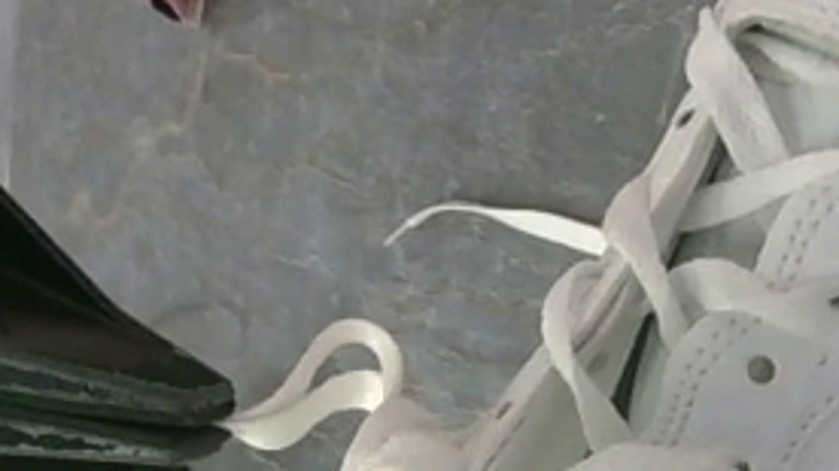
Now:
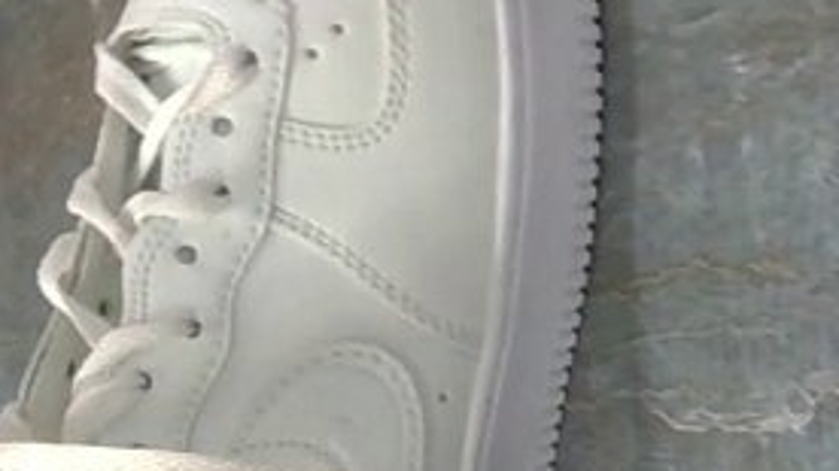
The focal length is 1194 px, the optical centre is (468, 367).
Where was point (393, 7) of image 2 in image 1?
out of view
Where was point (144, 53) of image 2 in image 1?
[772, 49]
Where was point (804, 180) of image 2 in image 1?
out of view
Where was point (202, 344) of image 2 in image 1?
out of view
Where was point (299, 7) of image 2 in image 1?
out of view
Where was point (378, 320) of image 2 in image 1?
out of view
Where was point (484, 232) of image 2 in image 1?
out of view
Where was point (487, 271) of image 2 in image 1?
out of view
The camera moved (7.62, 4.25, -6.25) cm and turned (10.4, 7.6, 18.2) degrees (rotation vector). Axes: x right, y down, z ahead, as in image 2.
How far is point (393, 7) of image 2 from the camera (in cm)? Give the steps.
Match in image 1: out of view, so can't triangulate
Depth by eye ≈ 22.7 cm
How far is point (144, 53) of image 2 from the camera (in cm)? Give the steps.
Match in image 1: (772, 49)
Lens distortion: small
With the camera's turn undone = (772, 49) rotated by (-10.4, -7.6, -18.2) degrees = (528, 224)
Shift in x = 528 − 144 = 384 px
Pixels from centre = 528 − 468 = 60 px
Depth = (focal length × move right − pixels from centre × move ahead) / shift = (1194 × 7.62 − 60 × (-6.25)) / 384 = (9098.28 − (-375)) / 384 = 9473.28 / 384 = 24.7 cm
